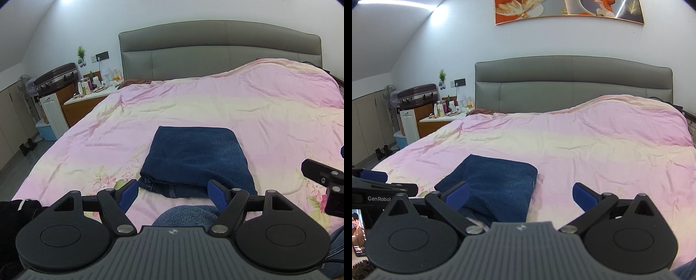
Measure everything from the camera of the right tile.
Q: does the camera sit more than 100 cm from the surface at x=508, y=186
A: no
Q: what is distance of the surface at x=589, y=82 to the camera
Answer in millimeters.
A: 1185 mm or so.
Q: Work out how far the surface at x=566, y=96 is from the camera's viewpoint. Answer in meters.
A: Its depth is about 1.230 m.
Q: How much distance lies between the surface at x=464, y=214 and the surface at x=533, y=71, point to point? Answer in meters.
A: Roughly 1.293 m in a straight line.
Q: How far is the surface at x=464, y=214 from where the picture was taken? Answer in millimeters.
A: Around 372 mm.
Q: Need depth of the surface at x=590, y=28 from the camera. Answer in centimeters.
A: I'd say 110.1 cm.
